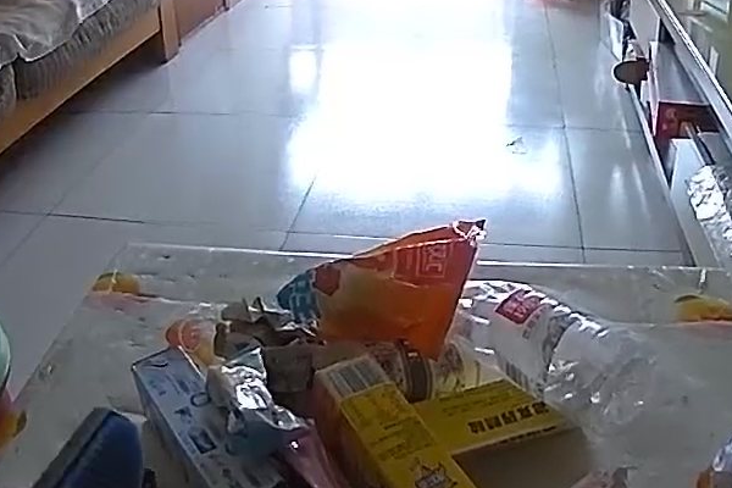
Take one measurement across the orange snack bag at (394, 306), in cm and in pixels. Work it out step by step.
Actual size ≈ 6.1 cm
Edge pixels: (376, 249), (407, 343)
Size in pixels = √((407 - 376)² + (343 - 249)²) = 99 px
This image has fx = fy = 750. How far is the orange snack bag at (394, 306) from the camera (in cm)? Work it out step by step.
Distance = focal length × actual size / size in pixels = 750 × 6.1 / 99 = 46.2 cm
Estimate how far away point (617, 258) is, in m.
1.433
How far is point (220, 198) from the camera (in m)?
1.613
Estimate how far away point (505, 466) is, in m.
0.431
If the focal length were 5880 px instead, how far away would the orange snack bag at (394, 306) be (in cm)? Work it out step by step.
Distance = focal length × actual size / size in pixels = 5880 × 6.1 / 99 = 362.3 cm
